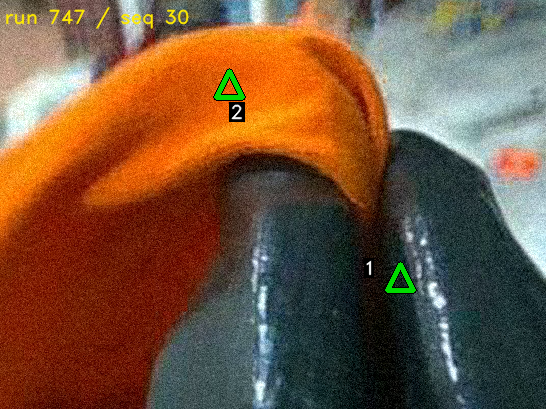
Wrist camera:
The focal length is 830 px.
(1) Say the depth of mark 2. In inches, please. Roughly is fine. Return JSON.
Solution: {"estimate_in": 3}
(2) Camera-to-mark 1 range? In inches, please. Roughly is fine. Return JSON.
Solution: {"estimate_in": 3}
